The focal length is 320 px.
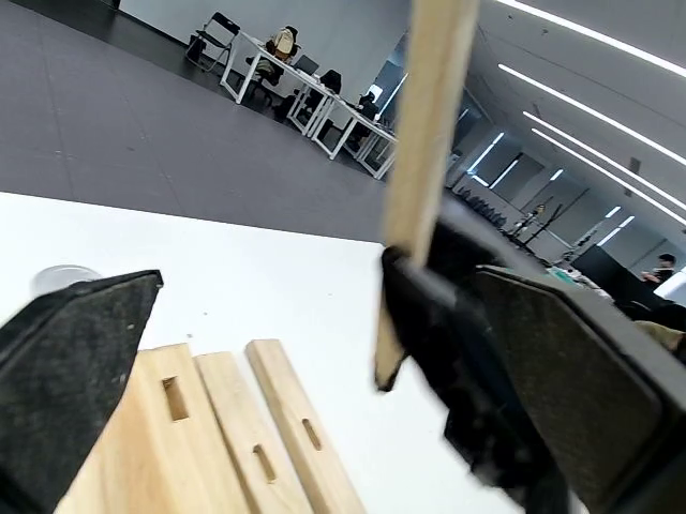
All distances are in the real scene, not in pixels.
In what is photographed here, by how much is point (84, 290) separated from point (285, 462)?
0.250 m

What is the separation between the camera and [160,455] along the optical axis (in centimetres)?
21.4

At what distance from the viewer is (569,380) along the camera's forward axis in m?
0.062

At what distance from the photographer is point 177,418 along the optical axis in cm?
25.0

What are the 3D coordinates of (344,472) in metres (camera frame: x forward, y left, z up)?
(0.295, -0.006, -0.186)

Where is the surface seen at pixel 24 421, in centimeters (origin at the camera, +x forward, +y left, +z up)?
(5.8, 5.7, -2.8)

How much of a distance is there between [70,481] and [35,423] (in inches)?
0.72

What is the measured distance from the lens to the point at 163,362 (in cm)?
25.9

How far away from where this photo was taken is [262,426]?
0.905ft

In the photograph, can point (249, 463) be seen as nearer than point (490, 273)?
No

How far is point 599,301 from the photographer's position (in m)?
0.065

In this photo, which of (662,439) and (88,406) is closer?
(662,439)

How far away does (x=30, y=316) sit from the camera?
6.3 cm

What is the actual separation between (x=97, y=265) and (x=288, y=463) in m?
0.275

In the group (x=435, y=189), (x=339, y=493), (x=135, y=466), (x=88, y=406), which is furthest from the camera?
(x=339, y=493)

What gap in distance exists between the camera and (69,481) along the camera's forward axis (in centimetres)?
6.8

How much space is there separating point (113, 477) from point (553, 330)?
24.7 centimetres

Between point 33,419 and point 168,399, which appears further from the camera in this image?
point 168,399

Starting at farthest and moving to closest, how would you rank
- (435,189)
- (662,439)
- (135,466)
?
1. (135,466)
2. (435,189)
3. (662,439)

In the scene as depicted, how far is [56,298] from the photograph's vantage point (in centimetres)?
6.8

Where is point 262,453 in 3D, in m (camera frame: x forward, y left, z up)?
(0.262, 0.061, -0.149)

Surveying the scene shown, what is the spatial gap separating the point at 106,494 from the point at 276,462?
116mm

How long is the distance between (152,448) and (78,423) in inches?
7.09
